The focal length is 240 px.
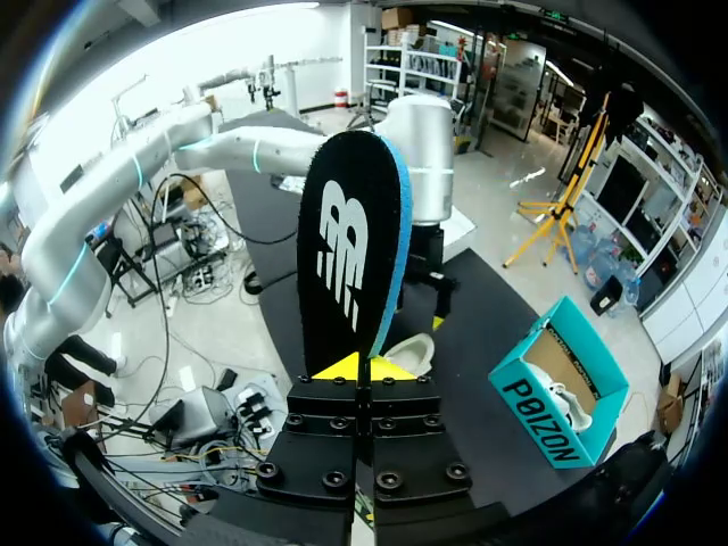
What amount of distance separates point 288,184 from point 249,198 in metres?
0.196

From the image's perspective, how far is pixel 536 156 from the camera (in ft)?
11.484

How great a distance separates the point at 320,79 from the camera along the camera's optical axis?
12.234 feet

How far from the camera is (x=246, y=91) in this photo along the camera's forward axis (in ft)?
9.589

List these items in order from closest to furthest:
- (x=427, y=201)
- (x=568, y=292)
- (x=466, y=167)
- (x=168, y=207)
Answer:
(x=427, y=201) < (x=568, y=292) < (x=168, y=207) < (x=466, y=167)

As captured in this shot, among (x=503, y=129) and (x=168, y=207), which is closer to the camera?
(x=168, y=207)

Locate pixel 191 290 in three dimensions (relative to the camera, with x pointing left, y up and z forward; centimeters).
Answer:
(137.2, -17.6, 153.5)

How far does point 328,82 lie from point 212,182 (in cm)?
334.1

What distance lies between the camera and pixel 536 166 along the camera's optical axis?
3.172 meters

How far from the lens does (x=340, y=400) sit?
0.075 m

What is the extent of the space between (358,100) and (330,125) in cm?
139.5

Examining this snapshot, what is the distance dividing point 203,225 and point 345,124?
3052mm

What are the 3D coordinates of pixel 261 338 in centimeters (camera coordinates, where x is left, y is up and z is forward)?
(65.1, -43.6, 135.6)

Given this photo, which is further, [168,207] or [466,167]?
[466,167]

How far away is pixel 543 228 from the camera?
5.209 ft

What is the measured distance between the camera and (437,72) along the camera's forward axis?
2.568 metres

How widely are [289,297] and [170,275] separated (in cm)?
164.3

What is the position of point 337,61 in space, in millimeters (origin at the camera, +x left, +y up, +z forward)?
(580, 4187, 3532)

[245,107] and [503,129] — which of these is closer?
[245,107]

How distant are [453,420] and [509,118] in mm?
6157

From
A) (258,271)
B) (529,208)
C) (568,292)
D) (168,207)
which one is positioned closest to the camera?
(258,271)

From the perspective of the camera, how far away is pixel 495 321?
626 mm

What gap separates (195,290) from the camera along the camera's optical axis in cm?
153.3
